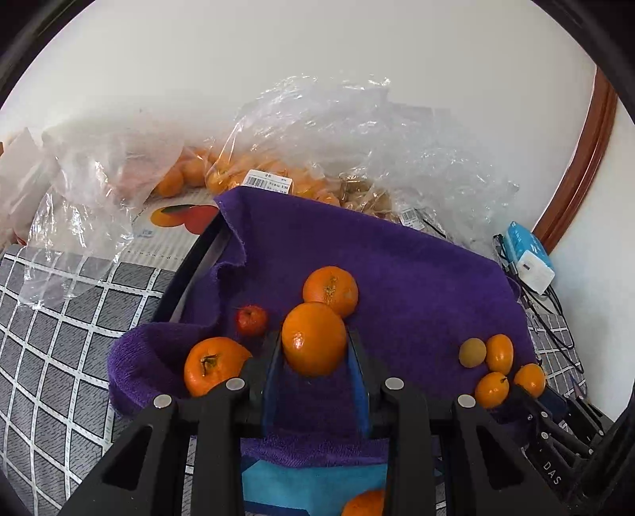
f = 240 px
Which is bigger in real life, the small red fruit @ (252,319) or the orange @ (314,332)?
The orange
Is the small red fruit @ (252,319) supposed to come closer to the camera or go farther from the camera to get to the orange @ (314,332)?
Closer
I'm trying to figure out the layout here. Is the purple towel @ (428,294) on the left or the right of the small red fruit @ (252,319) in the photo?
Right
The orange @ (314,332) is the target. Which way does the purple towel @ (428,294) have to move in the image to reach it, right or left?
Left
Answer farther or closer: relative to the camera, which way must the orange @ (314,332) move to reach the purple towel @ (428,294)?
Farther
